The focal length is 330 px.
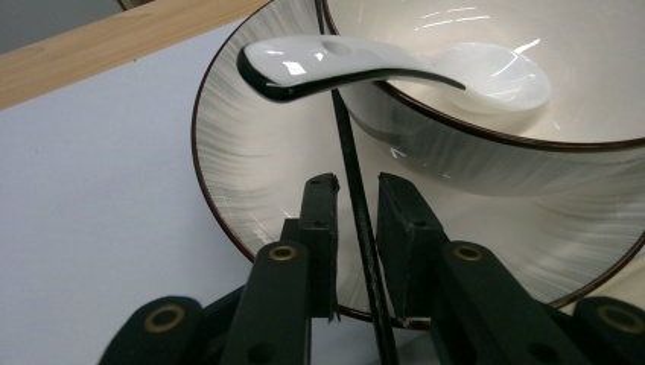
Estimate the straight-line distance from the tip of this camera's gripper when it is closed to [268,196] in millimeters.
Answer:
41

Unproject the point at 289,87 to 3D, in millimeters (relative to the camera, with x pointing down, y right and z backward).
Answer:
(-18, -6, -61)

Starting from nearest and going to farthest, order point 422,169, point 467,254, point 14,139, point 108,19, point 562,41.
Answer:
1. point 467,254
2. point 422,169
3. point 562,41
4. point 14,139
5. point 108,19

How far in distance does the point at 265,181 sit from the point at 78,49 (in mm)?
222

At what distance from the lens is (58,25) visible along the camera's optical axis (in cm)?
99.7

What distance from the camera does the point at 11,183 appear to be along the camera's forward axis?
0.17 m

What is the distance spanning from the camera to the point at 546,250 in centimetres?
11.3

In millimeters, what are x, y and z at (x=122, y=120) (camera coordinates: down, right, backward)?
(-35, -113, -186)

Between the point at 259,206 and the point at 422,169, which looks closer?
the point at 422,169

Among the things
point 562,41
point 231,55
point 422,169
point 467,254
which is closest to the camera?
point 467,254

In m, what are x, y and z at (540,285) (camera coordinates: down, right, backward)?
(0.031, 0.067, -0.100)

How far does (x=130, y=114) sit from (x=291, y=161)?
0.350 feet

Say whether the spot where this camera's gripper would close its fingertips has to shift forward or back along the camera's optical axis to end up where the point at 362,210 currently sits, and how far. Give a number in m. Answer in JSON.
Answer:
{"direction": "back", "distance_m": 0.022}

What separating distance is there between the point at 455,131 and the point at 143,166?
0.506 feet

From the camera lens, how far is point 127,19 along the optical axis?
265 millimetres

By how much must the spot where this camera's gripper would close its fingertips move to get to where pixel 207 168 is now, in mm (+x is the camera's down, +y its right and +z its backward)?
(-13, -54, -14)

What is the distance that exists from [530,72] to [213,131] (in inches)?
5.22

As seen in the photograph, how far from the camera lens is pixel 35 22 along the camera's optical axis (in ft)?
3.17

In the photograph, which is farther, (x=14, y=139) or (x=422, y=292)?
(x=14, y=139)

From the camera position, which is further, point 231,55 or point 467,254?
point 231,55

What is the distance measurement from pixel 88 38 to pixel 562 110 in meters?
0.32

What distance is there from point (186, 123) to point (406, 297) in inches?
6.02

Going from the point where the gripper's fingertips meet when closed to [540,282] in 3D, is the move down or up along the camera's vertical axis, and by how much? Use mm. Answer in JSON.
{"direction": "down", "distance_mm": 23}

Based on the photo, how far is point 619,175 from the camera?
114 mm

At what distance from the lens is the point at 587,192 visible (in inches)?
4.67

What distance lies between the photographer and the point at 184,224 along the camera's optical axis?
0.495ft

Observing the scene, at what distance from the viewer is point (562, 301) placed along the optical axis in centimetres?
9.0
